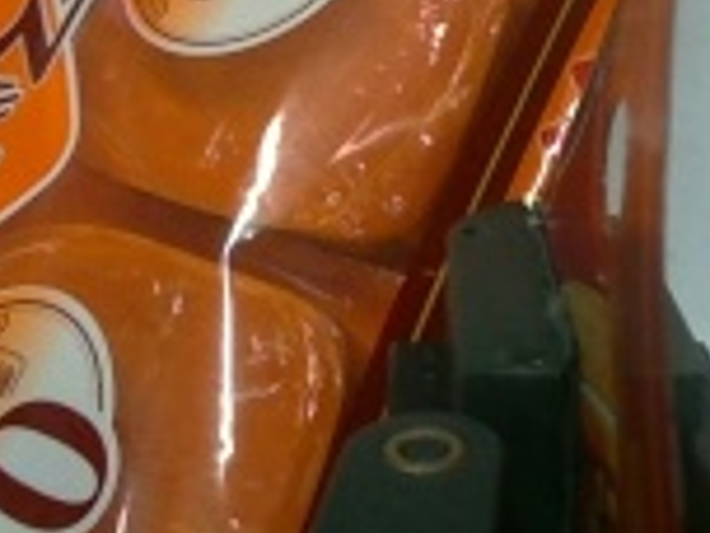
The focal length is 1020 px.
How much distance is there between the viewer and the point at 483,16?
12.8 centimetres

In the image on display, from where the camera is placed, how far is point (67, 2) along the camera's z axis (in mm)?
153

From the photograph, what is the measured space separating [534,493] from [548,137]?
2.12 inches

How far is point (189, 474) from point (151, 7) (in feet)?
0.223

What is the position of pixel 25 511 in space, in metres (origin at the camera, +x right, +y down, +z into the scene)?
(-0.040, 0.030, 0.128)

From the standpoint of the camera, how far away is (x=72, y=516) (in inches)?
4.97

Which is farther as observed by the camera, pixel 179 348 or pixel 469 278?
pixel 179 348

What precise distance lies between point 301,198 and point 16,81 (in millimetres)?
48

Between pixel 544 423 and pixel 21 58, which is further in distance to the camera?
pixel 21 58

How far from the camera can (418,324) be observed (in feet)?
0.364

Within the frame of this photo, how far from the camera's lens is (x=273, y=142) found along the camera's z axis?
0.449ft

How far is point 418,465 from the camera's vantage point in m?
0.073

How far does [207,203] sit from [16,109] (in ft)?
0.110

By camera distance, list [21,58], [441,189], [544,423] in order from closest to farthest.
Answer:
[544,423] < [441,189] < [21,58]

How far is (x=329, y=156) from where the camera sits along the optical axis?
13.5 centimetres

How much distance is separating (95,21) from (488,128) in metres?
0.064

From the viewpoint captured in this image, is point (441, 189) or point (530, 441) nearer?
point (530, 441)

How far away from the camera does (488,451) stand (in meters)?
0.074

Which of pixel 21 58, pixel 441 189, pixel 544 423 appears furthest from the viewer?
pixel 21 58

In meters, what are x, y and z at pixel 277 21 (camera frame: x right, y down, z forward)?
(-0.011, -0.035, 0.144)

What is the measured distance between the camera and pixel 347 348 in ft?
0.408

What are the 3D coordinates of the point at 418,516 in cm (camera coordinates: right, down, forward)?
(0.4, 1.6, 6.7)
